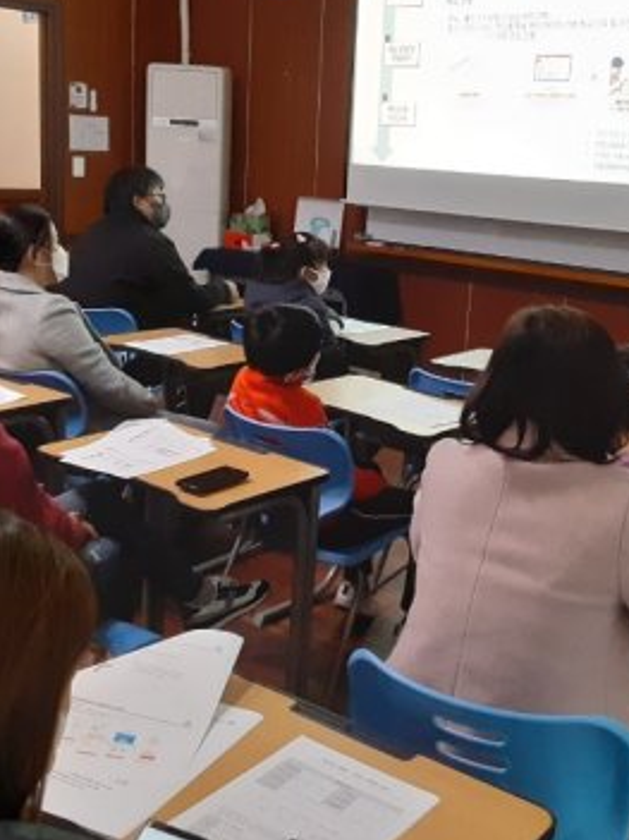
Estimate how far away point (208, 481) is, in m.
2.408
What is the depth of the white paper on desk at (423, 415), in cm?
323.2
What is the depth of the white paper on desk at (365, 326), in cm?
466.4
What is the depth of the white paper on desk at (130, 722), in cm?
141.7
